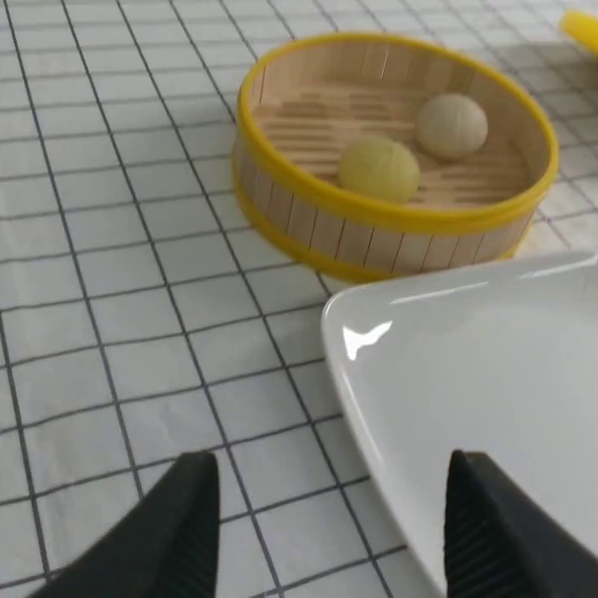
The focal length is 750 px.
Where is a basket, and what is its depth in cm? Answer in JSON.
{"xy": [389, 218], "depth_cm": 44.8}
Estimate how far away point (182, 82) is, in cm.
64.1
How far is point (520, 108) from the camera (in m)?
0.571
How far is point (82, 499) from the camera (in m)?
0.368
